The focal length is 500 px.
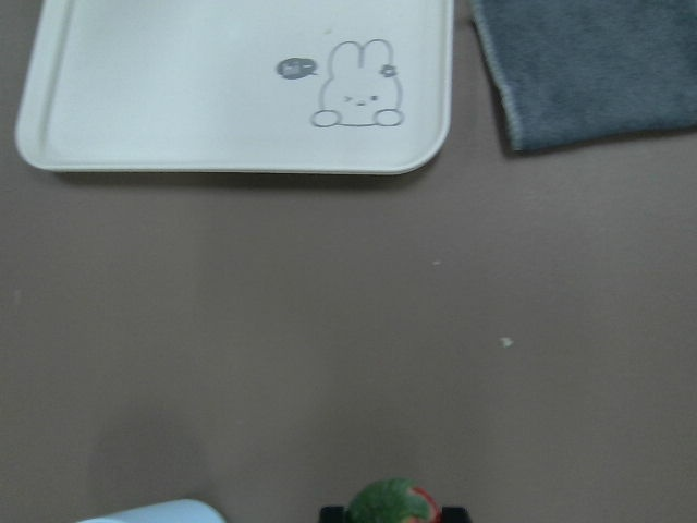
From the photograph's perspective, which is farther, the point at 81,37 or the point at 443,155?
the point at 81,37

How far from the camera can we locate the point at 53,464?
0.318m

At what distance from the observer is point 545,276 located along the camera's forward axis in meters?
0.287

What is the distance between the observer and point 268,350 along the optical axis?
30.8 centimetres

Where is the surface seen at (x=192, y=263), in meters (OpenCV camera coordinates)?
(-0.103, 0.002, 0.330)

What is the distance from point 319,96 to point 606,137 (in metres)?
0.179

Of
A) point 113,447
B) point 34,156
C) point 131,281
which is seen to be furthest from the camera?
point 34,156

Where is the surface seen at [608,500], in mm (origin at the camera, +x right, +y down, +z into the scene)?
(133, 124, 258)

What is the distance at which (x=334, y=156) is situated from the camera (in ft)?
1.059

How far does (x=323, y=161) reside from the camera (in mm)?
323

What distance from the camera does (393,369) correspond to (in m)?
0.292

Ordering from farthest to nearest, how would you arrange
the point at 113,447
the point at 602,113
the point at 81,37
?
the point at 81,37 → the point at 113,447 → the point at 602,113

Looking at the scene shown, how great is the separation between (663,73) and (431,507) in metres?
0.271

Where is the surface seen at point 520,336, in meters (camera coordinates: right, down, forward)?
(0.096, 0.043, 0.283)

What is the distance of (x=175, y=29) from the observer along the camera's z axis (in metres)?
0.370

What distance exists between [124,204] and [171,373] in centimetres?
12.2

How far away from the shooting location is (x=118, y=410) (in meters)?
0.318

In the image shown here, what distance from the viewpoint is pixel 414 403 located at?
286 millimetres

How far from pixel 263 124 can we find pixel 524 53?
171 mm

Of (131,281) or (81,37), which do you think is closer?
(131,281)

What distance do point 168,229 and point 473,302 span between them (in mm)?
204

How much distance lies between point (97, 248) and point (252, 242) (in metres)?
0.112

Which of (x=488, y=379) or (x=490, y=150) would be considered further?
(x=490, y=150)
